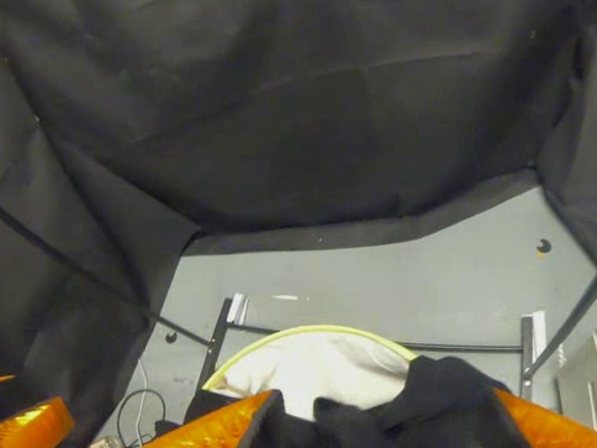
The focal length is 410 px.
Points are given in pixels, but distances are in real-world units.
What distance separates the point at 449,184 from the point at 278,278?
1.985 feet

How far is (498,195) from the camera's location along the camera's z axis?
1117 mm

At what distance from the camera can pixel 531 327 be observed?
2.726 feet

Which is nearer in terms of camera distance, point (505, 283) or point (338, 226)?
point (505, 283)

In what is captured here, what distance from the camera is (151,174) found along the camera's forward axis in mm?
1072

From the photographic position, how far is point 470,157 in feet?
3.353

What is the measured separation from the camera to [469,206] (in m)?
1.134

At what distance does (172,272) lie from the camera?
131.5cm

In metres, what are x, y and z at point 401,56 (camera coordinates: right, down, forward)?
(0.213, -0.430, 0.793)

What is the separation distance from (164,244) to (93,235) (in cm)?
28.2

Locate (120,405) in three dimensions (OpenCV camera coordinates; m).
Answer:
(-0.574, 0.599, 0.997)

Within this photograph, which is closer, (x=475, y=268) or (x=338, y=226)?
(x=475, y=268)

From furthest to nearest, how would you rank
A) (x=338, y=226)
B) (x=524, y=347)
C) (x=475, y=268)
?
1. (x=338, y=226)
2. (x=475, y=268)
3. (x=524, y=347)

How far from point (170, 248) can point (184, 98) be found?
61.7 cm

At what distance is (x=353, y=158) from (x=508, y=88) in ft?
1.510

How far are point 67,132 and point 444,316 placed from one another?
3.838ft

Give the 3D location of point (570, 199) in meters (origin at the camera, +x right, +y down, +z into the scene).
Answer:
(0.778, -0.088, 0.948)

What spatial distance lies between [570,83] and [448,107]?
0.379 m

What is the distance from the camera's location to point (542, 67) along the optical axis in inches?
30.98

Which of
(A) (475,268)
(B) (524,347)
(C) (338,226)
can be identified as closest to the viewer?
(B) (524,347)

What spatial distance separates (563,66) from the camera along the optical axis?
775 mm

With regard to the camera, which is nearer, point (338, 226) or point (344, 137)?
point (344, 137)

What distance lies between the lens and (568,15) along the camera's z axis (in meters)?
0.650
